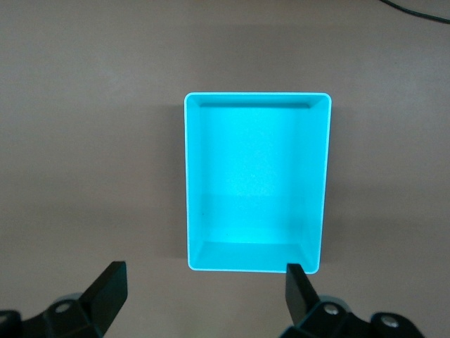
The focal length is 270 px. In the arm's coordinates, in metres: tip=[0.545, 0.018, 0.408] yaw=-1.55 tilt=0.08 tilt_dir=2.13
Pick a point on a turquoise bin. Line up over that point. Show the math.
Turquoise bin: pixel (256, 146)
Where the gripper would land: (232, 168)
Error right in the image ≈ 0.050 m
Error up in the image ≈ 0.046 m
Image right, in the arm's axes = (cos(yaw), sin(yaw)) = (cos(-1.55), sin(-1.55)) = (0.021, -1.000)
Image up, in the arm's axes = (-sin(yaw), cos(yaw)) = (1.000, 0.021)
Move = error right × image right + error up × image up = 0.050 × (0.021, -1.000) + 0.046 × (1.000, 0.021) = (0.047, -0.049) m
Target = tip + move = (0.545, 0.018) + (0.047, -0.049) = (0.592, -0.031) m
Length of the move = √(0.047² + (-0.049)²) = 0.068 m
Lined up before the move (within 0.02 m)? 0.068 ≥ 0.02, so no
